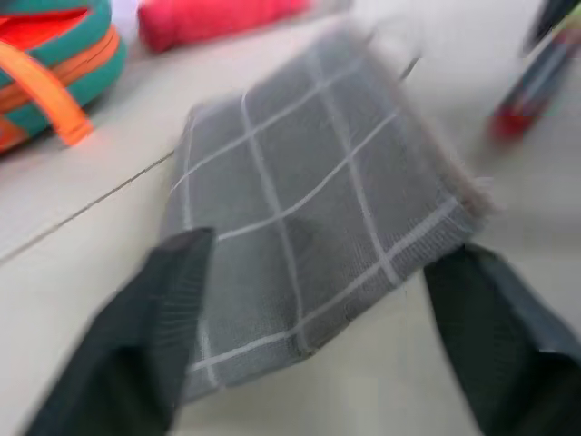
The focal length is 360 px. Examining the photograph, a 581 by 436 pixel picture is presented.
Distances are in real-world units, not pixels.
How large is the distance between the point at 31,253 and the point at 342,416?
192mm

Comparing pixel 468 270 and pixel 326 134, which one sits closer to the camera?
pixel 468 270

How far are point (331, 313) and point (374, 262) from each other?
0.069 ft

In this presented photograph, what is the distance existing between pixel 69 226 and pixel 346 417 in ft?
0.61

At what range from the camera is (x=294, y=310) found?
0.11 m

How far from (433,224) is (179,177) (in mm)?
133

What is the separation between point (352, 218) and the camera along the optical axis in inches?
4.15

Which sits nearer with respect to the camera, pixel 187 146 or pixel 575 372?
pixel 575 372

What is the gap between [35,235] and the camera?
8.10 inches

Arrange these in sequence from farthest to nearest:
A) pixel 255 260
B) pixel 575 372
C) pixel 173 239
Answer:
pixel 255 260
pixel 173 239
pixel 575 372

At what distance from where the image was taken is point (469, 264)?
73mm

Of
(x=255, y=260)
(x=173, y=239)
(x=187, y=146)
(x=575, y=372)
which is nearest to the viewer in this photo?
(x=575, y=372)

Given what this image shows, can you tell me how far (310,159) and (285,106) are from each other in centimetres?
3.5

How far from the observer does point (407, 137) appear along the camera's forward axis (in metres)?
0.10

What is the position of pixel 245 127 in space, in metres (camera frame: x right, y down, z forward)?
(-0.021, -0.043, 0.166)

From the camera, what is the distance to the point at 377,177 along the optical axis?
103mm

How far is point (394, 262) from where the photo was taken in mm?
86

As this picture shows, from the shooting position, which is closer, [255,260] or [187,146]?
[255,260]

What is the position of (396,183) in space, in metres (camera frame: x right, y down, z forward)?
(0.028, -0.010, 0.096)

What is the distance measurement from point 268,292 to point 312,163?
5.0cm

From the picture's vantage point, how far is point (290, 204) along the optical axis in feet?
0.44

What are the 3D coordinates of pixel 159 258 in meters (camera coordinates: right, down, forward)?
(-0.028, 0.008, 0.076)

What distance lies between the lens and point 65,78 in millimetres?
260
